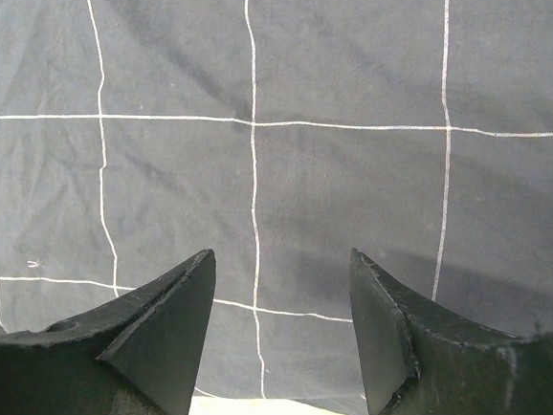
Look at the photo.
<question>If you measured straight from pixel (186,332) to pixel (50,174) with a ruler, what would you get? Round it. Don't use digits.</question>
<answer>Sixteen centimetres.</answer>
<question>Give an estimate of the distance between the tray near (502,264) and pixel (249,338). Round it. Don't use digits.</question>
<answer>Tray not found.</answer>
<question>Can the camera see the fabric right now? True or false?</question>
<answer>True.</answer>
